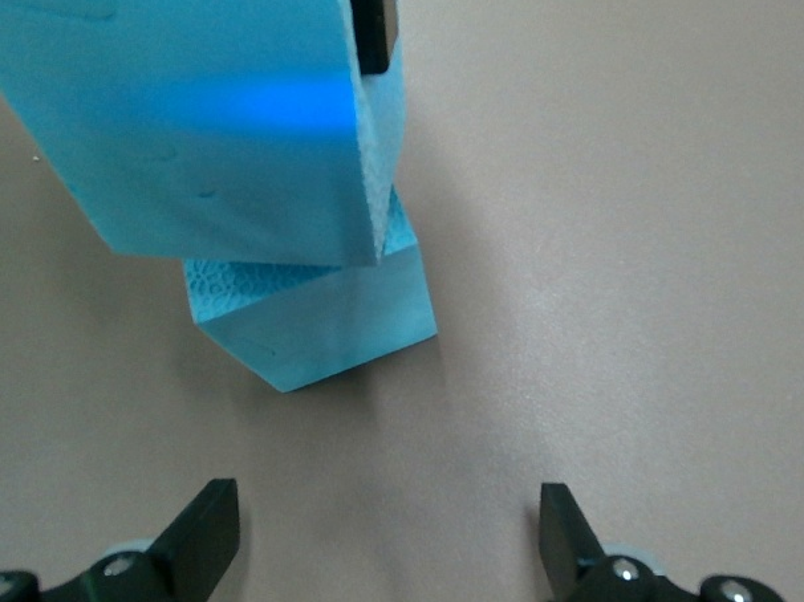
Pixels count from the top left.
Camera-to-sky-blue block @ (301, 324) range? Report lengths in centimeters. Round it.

15 cm.

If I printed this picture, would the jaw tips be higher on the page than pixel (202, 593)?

Yes.

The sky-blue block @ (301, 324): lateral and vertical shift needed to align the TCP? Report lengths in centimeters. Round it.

3 cm left, 6 cm up.

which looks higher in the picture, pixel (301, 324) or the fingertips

Pixel (301, 324).

